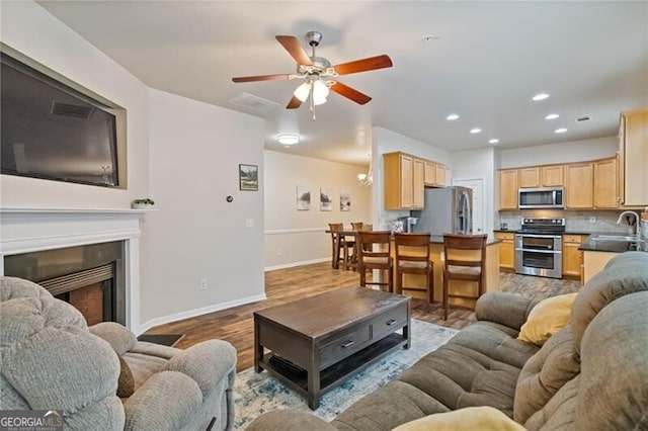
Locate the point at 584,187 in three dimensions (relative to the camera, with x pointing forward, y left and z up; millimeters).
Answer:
(5750, -4889, 522)

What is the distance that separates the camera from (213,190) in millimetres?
3982

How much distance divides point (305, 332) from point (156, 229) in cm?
240

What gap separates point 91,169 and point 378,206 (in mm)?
3843

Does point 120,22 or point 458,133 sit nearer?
point 120,22

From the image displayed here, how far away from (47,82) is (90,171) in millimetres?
684

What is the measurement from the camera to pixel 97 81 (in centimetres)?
261

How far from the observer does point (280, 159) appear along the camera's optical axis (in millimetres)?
7070

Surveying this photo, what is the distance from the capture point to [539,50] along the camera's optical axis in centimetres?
263

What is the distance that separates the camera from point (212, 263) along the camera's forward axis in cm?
398

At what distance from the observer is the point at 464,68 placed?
2949 mm

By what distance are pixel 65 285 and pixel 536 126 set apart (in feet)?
20.8

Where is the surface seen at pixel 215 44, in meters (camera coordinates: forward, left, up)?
(2.52, 0.89, 1.41)

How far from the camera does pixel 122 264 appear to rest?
2.94m

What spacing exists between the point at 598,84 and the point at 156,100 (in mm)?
4894

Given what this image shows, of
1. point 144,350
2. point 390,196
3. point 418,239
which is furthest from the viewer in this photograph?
point 390,196

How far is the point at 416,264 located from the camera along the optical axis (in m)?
3.93

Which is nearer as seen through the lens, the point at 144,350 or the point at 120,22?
the point at 144,350

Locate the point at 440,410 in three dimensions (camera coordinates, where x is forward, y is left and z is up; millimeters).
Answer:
(1218, -464, -774)

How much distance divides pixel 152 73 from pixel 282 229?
14.7ft

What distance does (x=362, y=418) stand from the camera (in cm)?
116

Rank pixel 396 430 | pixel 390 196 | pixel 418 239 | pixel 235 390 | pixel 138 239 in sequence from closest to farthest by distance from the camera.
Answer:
pixel 396 430
pixel 235 390
pixel 138 239
pixel 418 239
pixel 390 196

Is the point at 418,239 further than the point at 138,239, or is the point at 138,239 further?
the point at 418,239
